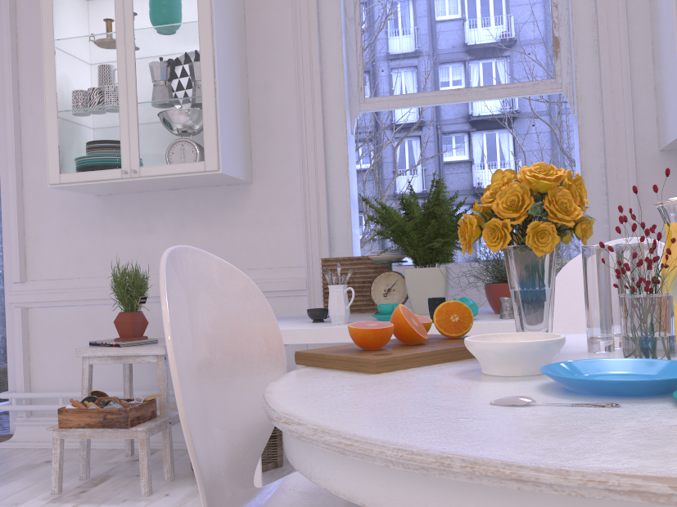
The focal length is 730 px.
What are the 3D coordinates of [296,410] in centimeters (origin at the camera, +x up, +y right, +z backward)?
(-19, -5, -85)

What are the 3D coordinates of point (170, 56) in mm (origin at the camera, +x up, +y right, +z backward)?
(843, -716, -3100)

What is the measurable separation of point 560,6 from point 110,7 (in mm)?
1995

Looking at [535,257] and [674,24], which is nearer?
[535,257]

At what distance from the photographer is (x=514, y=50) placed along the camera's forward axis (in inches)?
131

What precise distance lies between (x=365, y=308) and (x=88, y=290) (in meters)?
1.48

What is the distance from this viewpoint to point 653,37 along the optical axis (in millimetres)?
3030

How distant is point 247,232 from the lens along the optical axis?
3431mm

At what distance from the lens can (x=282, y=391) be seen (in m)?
1.01

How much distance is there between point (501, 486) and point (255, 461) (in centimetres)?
67

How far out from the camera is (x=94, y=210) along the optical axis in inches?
142

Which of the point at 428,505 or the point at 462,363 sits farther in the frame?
the point at 462,363

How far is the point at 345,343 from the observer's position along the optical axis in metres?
3.32

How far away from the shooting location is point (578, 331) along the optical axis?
76.7 inches

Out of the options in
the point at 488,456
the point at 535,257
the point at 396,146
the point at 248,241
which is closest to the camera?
the point at 488,456

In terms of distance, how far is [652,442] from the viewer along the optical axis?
2.05 ft

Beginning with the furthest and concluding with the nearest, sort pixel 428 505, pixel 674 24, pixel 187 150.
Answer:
1. pixel 187 150
2. pixel 674 24
3. pixel 428 505

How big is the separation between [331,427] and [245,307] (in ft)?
1.68

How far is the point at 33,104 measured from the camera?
3.69m

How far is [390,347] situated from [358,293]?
170cm

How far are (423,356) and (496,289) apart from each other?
1.35 metres

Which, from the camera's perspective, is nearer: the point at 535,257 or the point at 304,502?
the point at 304,502

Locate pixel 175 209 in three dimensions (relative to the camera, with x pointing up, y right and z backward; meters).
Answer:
(0.21, -0.79, -3.51)
